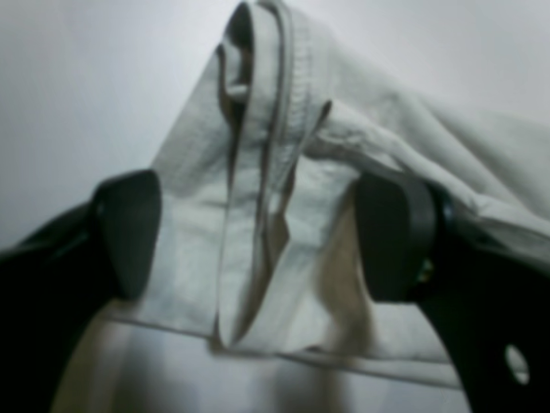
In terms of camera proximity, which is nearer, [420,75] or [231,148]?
[231,148]

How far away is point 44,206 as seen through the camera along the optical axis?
0.113 m

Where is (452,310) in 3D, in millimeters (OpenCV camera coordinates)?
(41, 24, 74)

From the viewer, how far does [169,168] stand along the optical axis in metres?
0.105

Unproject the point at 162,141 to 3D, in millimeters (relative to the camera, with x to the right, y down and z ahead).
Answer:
(-43, -25, 117)

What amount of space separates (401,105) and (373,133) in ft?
0.060

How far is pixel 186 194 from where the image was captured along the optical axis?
0.349 feet

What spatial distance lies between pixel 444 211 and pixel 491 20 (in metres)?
0.139

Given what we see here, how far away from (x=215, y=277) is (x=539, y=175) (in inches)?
5.53

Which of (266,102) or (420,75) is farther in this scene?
(420,75)

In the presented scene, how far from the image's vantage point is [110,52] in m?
0.114

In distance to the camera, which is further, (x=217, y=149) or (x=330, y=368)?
(x=330, y=368)

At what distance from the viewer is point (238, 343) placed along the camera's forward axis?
0.353 feet

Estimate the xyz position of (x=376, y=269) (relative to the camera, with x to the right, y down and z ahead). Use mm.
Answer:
(28, 18, 89)

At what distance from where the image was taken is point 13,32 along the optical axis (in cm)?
10.5

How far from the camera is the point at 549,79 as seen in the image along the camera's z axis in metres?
0.167

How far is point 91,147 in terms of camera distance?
0.377 ft

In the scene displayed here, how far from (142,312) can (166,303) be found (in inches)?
0.56

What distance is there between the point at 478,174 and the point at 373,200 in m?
0.067

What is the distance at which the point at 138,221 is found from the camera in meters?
0.087

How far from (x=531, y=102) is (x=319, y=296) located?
5.97 inches
